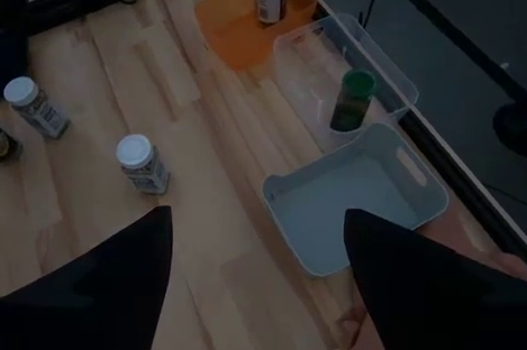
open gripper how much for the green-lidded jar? about 0.041m
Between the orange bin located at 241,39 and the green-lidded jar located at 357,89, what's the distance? about 0.278m
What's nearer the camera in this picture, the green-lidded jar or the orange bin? the green-lidded jar
